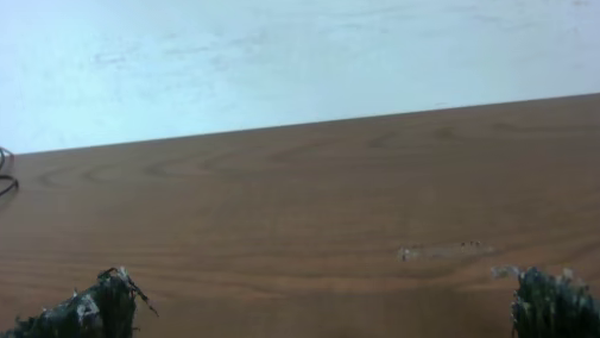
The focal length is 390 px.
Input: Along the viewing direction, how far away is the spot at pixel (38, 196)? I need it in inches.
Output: I'd say 22.5in.
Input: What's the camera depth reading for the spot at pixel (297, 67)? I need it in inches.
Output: 22.6in.
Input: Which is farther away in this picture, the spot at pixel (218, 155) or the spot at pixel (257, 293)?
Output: The spot at pixel (218, 155), by depth.
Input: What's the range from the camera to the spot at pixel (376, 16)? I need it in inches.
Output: Estimated at 20.6in.
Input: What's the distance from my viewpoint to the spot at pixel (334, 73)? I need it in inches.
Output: I'd say 22.5in.
